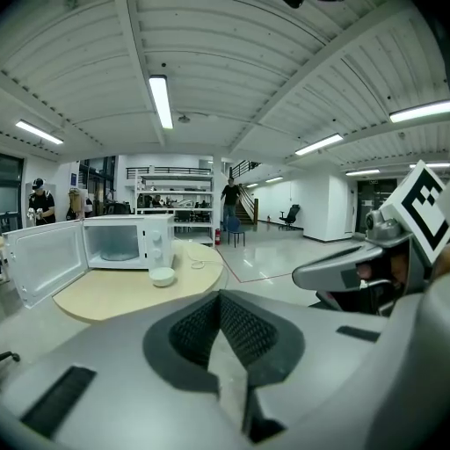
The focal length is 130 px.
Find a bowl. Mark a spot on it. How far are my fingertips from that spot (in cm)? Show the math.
Where the fingertips would meet: at (227, 285), depth ≈ 11.0 cm
Bowl: at (163, 277), depth ≈ 46.6 cm
Forward = object depth − fingertip depth = 46.6 − 11.0 = 35.6 cm
Right of the fingertips ≈ -21.2 cm
Down from the fingertips ≈ 14.6 cm
Straight-line distance = √(forward² + right² + down²) = √(35.6² + (-21.2)² + 14.6²) = 43.9 cm
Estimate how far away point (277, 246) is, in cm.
351.1
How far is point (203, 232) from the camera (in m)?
4.311
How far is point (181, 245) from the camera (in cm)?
100.5
